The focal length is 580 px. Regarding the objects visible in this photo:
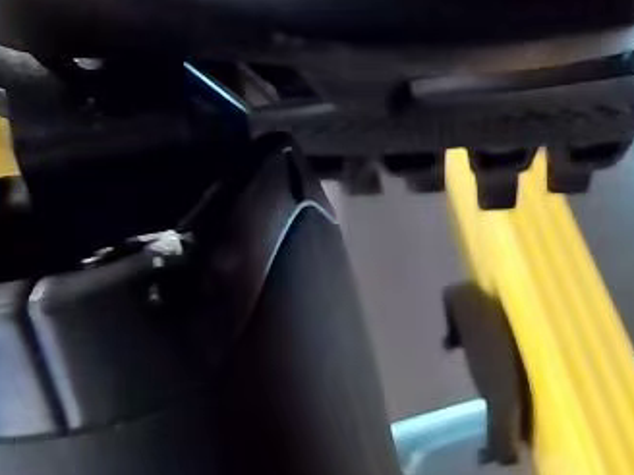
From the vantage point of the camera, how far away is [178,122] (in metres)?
0.067

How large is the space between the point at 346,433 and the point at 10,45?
0.058 m

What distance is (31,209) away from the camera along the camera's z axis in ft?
0.233

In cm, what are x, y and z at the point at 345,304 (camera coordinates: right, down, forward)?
(0.4, 0.9, 8.0)

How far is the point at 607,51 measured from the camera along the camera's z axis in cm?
6.1

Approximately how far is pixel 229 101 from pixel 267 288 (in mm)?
23

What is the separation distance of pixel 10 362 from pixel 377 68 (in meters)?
0.046

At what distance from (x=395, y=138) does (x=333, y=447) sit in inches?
1.81

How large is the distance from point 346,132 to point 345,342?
0.031 meters

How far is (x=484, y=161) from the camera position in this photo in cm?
11.6

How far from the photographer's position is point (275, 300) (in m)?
0.067

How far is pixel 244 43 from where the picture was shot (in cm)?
6.2

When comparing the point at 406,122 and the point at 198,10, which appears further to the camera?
the point at 406,122

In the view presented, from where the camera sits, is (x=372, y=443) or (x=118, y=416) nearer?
(x=118, y=416)

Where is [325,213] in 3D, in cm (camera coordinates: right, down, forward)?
(0.1, -0.3, 8.0)

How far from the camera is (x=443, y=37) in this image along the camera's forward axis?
2.33 inches

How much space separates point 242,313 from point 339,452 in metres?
0.023

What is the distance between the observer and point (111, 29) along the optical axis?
0.061 metres

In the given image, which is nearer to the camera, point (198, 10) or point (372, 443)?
point (198, 10)

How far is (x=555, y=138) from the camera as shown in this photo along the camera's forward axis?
0.295ft

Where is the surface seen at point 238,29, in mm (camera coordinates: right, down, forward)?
(-8, -21, 60)
